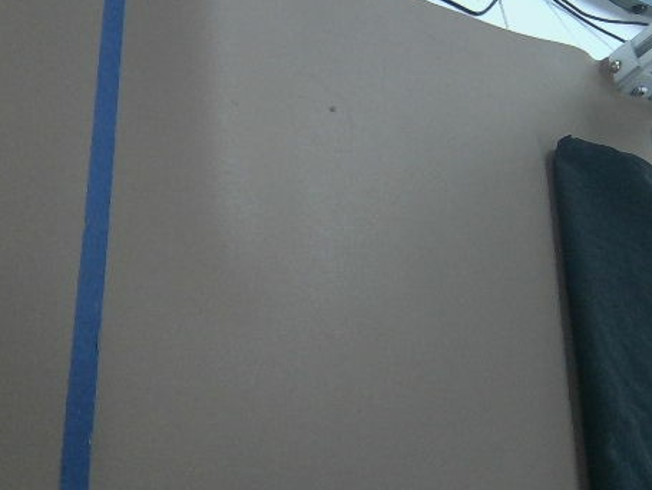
<question>Farther one, the surface at (422, 194) or the surface at (191, 407)?</question>
<answer>The surface at (422, 194)</answer>
<question>From this vantage point, how far off is the surface at (300, 113)? Answer in centimeters. Round it.</question>
<answer>35 cm</answer>
<question>how much farther is the surface at (400, 82) compared to the surface at (39, 367)
Answer in centimeters. Round it.</question>
<answer>17 cm</answer>
